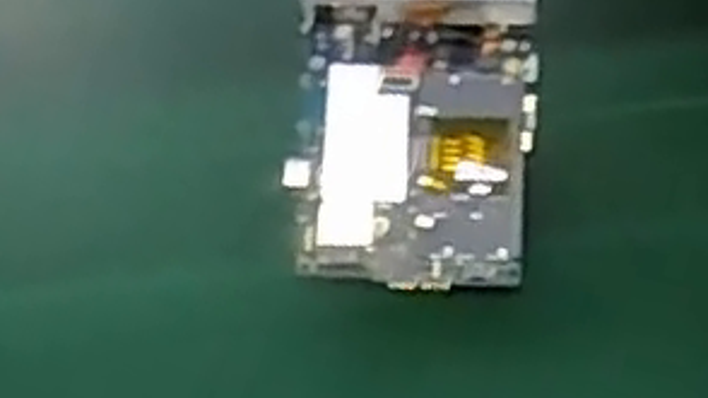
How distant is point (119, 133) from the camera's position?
764 mm

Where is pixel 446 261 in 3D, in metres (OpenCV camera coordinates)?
(0.028, 0.019, 0.428)

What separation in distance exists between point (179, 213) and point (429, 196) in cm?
37.2

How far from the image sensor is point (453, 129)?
0.432m

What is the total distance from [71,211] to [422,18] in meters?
0.355

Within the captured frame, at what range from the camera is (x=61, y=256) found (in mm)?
751

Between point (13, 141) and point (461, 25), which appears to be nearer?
point (461, 25)

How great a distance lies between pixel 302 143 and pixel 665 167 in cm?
13.3

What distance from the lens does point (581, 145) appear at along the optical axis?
493 millimetres

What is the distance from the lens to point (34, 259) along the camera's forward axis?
745 mm

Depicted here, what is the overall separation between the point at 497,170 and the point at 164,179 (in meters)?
0.378

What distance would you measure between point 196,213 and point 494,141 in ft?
1.248

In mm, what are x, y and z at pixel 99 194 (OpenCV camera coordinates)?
(-134, -2, 759)

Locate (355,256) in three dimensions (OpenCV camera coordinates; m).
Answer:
(0.000, 0.018, 0.432)

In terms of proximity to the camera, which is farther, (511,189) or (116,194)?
(116,194)

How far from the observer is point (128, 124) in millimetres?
768

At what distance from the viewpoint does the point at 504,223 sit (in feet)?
1.407

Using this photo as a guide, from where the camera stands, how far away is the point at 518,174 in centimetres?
43.3

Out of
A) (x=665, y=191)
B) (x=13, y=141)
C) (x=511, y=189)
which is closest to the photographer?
(x=511, y=189)

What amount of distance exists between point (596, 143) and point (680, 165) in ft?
0.099

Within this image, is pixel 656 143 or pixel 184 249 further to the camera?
pixel 184 249

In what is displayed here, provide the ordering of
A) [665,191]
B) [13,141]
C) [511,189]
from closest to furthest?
1. [511,189]
2. [665,191]
3. [13,141]

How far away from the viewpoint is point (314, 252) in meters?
0.433
